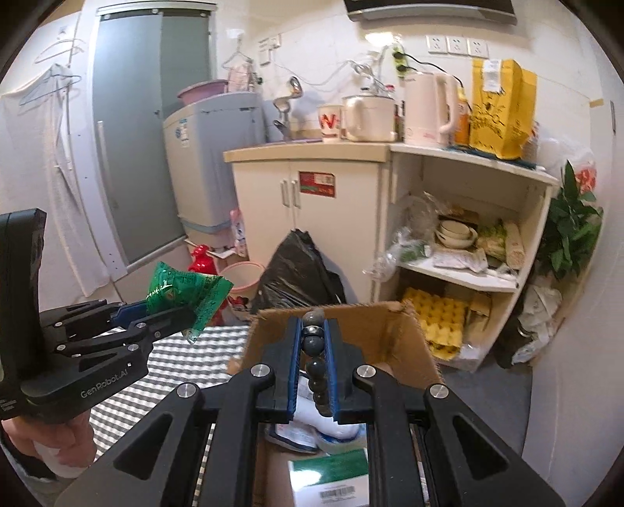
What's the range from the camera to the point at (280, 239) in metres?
Roughly 0.998 m
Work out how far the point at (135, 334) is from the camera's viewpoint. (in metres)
Roughly 0.113 m
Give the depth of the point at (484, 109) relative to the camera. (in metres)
Roughly 0.462 m
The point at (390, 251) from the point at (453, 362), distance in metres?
Roughly 0.566 m
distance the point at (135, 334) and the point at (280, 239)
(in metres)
Roughly 0.896 m
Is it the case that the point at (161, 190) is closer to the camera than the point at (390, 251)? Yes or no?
No
